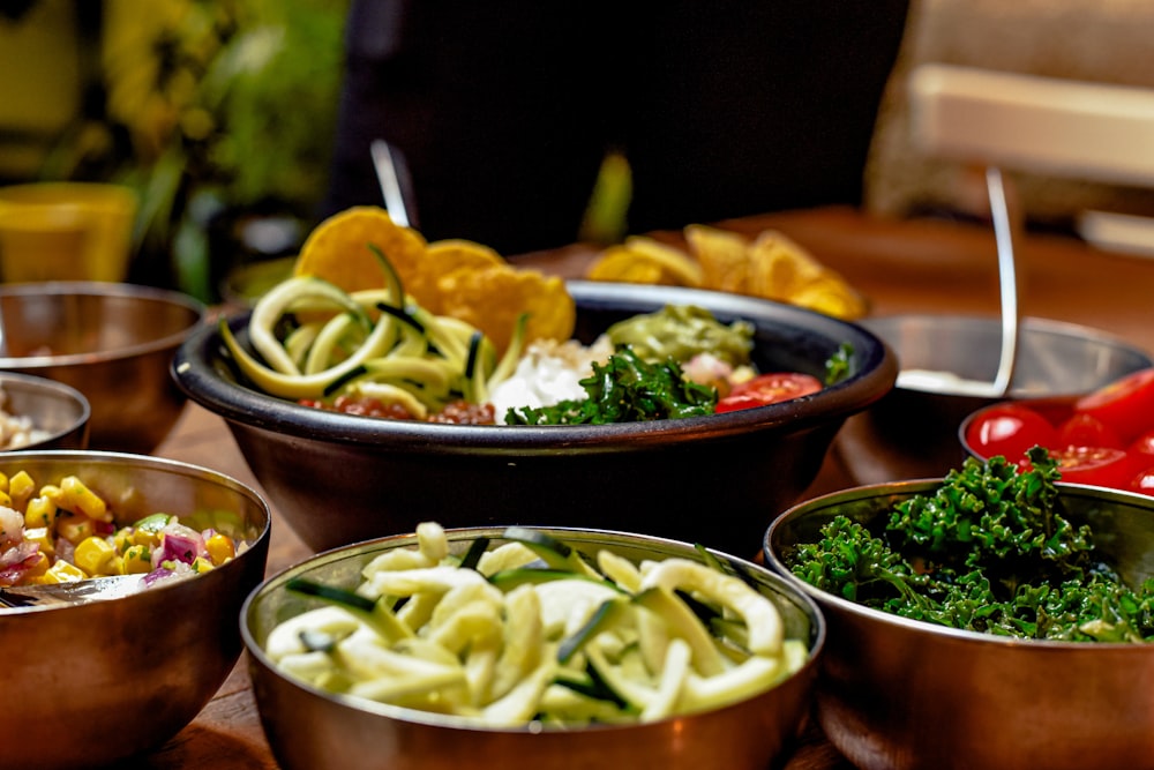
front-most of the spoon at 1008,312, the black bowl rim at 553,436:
The black bowl rim.
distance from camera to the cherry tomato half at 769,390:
0.66 m.
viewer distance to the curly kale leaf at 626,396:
0.58 m.
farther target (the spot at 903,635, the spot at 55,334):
The spot at 55,334.
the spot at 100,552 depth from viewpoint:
0.53 m.
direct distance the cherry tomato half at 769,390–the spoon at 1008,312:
0.14 m.
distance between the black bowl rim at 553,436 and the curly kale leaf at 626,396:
0.05 m.
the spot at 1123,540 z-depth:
0.54 m.
